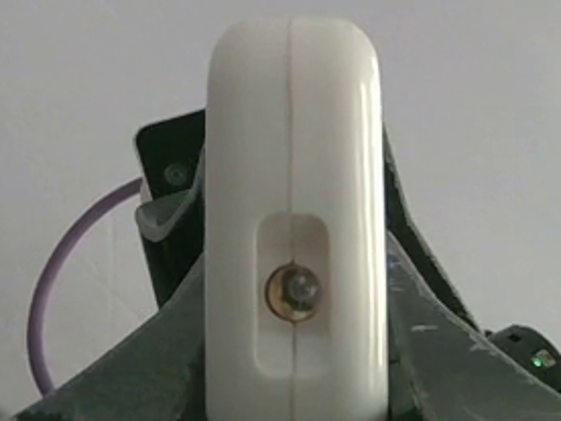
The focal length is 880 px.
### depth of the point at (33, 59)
30 inches

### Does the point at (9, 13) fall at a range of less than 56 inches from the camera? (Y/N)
Y

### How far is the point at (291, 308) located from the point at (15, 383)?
28 inches

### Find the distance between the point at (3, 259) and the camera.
30 inches

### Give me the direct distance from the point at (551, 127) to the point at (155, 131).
23 inches

